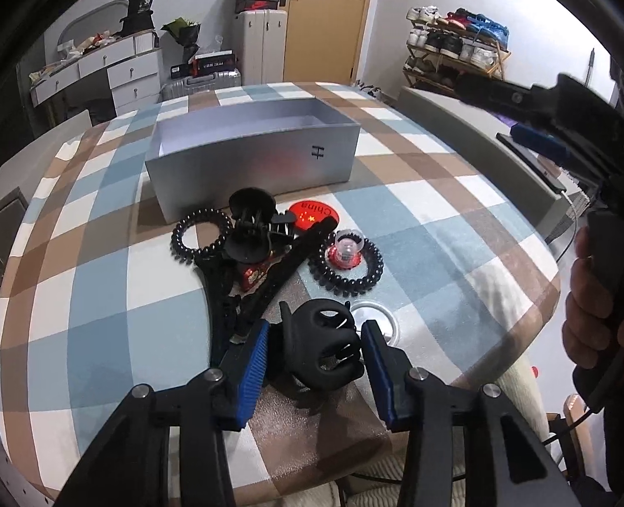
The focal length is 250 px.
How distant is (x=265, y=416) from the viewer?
0.112 metres

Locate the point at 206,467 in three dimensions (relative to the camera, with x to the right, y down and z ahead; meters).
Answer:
(-0.024, 0.048, 0.038)

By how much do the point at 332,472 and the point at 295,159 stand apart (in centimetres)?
22.2

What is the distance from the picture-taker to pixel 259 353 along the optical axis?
9.4 cm

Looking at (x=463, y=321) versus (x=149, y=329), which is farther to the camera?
(x=463, y=321)

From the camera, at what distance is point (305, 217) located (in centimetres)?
19.9

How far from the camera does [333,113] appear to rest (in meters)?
0.234

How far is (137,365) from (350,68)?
270.9 cm

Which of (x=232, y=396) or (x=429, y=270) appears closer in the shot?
(x=232, y=396)

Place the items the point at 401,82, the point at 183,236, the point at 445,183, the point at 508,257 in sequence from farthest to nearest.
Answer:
the point at 401,82 → the point at 445,183 → the point at 508,257 → the point at 183,236

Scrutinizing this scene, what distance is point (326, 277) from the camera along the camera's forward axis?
0.167m

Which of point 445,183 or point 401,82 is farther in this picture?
point 401,82

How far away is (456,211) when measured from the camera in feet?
0.802

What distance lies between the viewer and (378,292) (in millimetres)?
170

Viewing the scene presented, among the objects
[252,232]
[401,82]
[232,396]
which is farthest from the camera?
[401,82]

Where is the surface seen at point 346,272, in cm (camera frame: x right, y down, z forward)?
(2.4, 1.3, 17.8)

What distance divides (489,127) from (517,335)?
0.467 m

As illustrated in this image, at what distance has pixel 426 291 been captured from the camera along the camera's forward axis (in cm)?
17.4

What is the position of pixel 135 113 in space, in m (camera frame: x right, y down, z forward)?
(-0.396, -0.318, 0.402)

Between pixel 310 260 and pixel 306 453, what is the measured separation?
0.125 metres

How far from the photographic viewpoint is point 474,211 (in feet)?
0.828

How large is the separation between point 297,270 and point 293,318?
0.061 metres

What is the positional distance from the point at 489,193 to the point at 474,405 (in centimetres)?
33.3
